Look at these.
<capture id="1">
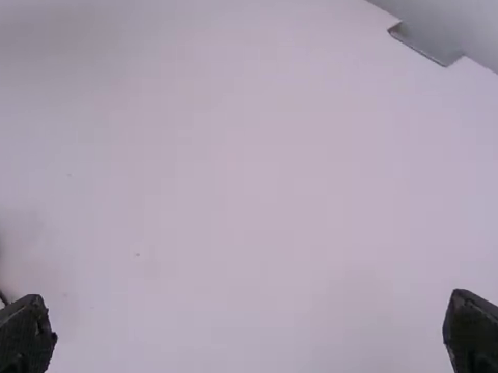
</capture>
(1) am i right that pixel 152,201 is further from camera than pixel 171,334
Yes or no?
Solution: yes
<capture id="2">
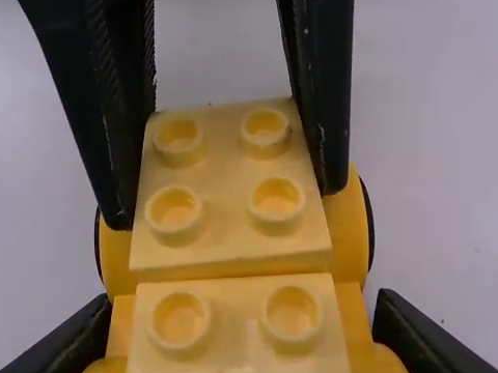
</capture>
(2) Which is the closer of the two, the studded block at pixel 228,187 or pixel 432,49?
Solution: the studded block at pixel 228,187
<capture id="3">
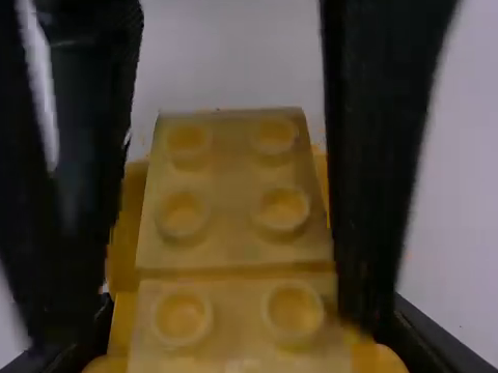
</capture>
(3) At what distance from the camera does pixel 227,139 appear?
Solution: approximately 80 millimetres
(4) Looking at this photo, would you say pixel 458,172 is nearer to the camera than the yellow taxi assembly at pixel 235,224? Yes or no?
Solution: no
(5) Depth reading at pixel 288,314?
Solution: approximately 62 millimetres
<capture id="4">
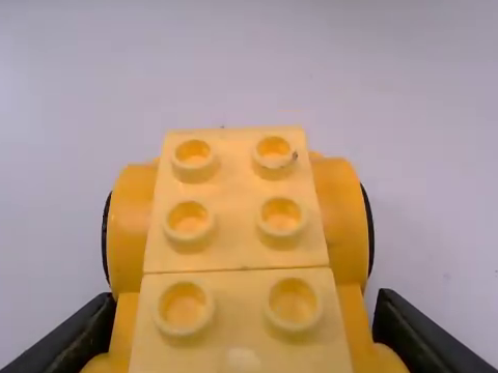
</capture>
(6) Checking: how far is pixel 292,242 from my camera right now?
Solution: approximately 69 millimetres
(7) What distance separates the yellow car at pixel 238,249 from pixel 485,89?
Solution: approximately 139 millimetres
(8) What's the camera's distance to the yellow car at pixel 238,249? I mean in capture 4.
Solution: approximately 69 millimetres
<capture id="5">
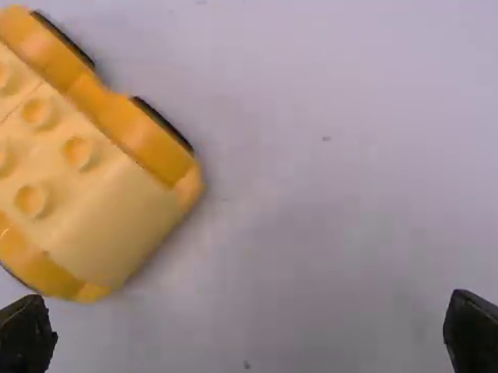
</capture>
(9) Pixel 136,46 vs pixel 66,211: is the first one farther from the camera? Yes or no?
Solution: yes
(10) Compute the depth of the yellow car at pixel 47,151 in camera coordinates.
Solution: approximately 102 millimetres
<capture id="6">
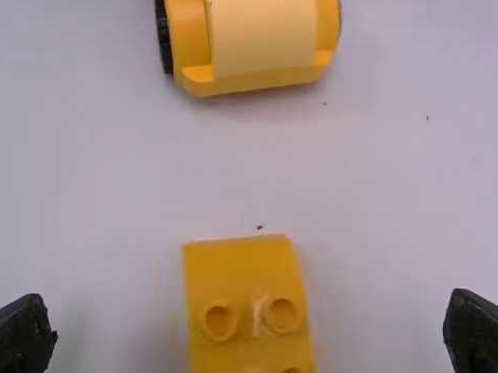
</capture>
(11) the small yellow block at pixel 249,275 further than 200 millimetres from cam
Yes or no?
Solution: no
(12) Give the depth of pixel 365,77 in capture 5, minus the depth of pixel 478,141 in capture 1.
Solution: -149 millimetres
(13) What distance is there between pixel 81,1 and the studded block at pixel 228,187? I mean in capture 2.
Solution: approximately 36 millimetres
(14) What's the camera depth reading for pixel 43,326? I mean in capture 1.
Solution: approximately 94 millimetres
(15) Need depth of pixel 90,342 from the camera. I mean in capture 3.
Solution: approximately 78 millimetres
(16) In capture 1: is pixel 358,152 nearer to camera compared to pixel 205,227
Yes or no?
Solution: no
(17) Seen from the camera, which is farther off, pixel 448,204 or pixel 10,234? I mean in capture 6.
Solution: pixel 448,204
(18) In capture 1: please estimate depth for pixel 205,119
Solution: approximately 285 millimetres
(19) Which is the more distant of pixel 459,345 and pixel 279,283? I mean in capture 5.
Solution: pixel 279,283
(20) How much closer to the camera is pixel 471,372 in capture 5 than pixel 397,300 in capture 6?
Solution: 46 millimetres
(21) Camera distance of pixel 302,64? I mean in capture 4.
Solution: approximately 168 millimetres
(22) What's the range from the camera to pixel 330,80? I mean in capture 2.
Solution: approximately 60 millimetres
